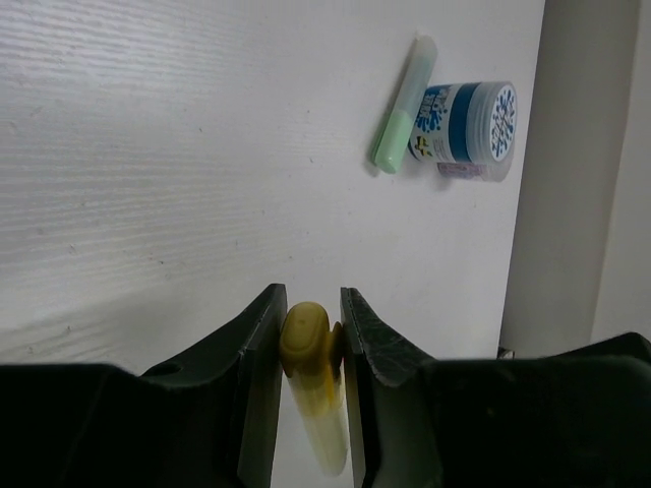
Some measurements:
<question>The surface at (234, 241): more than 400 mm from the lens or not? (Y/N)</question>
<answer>N</answer>
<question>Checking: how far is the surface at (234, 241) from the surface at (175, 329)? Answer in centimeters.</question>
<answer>5.6 cm</answer>
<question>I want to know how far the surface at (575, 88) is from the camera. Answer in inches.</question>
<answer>23.6 in</answer>
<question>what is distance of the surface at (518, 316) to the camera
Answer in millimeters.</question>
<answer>731 mm</answer>
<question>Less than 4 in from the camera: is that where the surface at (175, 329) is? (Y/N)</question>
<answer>N</answer>
